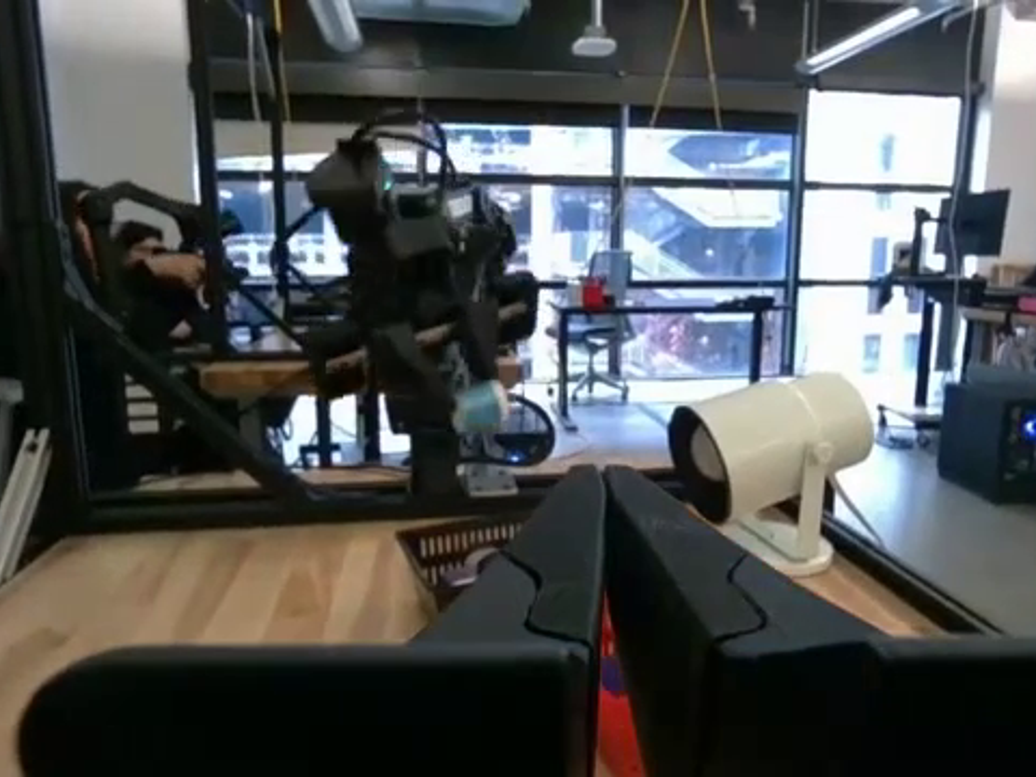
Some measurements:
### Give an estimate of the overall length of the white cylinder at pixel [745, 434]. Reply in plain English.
Roughly 17.1 centimeters at its longest.

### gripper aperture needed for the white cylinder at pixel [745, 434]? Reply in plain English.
Maybe 10.0 centimeters.

